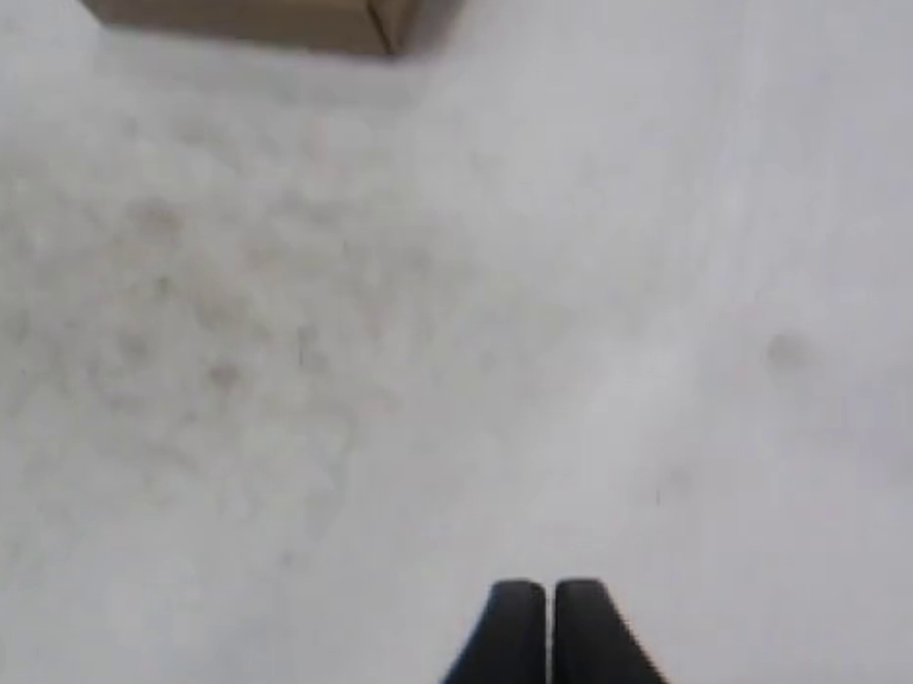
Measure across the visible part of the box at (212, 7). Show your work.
Actual size ≈ 15.4 cm
Edges: (90, 7), (414, 7)
Size in pixels = 414 − 90 = 324 px
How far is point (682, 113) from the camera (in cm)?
39.6
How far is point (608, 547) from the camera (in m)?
0.32
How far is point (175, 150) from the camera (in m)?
0.42
